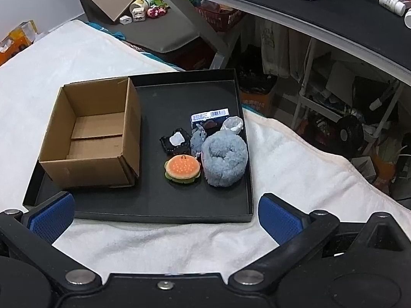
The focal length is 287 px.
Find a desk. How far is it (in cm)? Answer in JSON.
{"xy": [350, 14], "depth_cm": 39.9}
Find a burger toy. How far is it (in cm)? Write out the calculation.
Position in the image: (182, 168)
Opposite edges: (165, 169), (200, 169)
Apparent span = 200 - 165 = 35 px
Physical span ≈ 5.9 cm
Distance = focal length × physical span / apparent span = 287 × 5.9 / 35 = 48.4 cm
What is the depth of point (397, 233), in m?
0.064
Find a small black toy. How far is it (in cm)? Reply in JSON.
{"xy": [176, 140], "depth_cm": 52.7}
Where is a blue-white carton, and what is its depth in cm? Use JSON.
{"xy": [210, 115], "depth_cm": 51.3}
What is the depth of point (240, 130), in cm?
50.5
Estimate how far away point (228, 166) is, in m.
0.437
